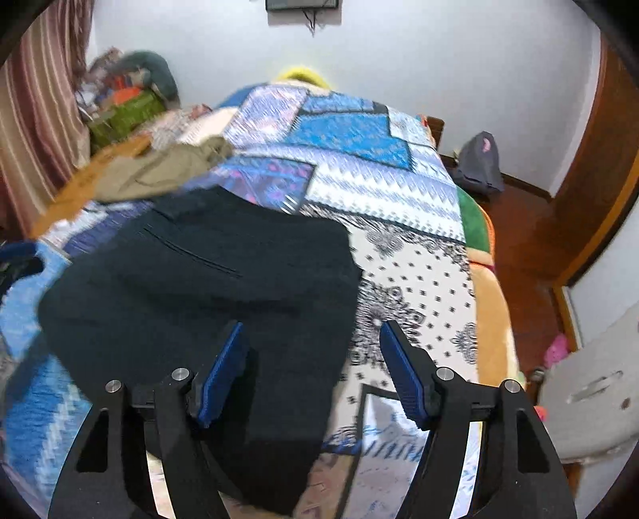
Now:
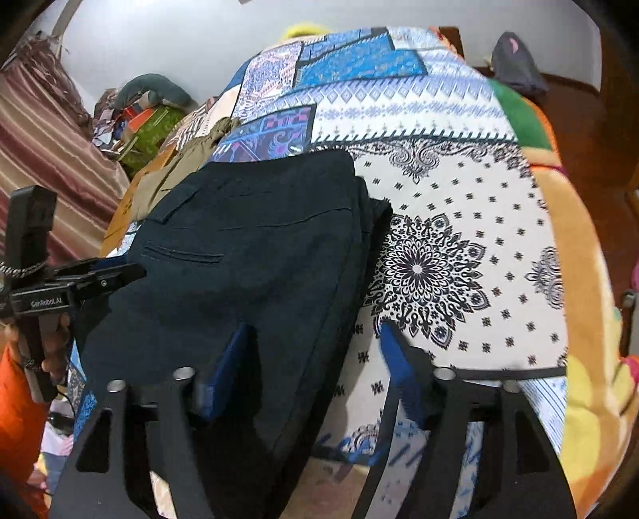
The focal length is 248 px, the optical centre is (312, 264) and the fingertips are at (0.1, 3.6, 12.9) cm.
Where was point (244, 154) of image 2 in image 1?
[241, 185]
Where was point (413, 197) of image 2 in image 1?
[378, 269]
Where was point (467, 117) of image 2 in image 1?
[432, 215]
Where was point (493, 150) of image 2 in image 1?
[445, 246]
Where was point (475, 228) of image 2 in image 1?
[420, 301]
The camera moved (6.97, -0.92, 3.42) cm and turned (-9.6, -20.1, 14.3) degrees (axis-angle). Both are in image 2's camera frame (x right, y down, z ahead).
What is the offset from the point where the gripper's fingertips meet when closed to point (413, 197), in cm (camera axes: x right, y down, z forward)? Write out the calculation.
Match in image 1: (378, 269)
Lens distortion: too large to triangulate
Estimated depth ~ 18.3 cm
Right of the camera ~ 8.1 cm
Down from the camera ~ -5.4 cm
Offset = (right, down, depth) - fingertips = (8.1, -5.4, 18.3) - (0.1, 3.6, 12.9) = (8.0, -9.0, 5.4) cm
If I closed now, would that point be between the fingertips? no
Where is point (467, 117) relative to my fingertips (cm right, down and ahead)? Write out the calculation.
Match in image 1: (432, 215)
Lens distortion: too large to triangulate
Estimated depth ~ 18.7 cm
Right of the camera ~ 16.4 cm
Down from the camera ~ -15.5 cm
Offset = (right, down, depth) - fingertips = (16.4, -15.5, 18.7) - (0.1, 3.6, 12.9) = (16.3, -19.1, 5.8) cm
If I closed now, would that point be between the fingertips? no
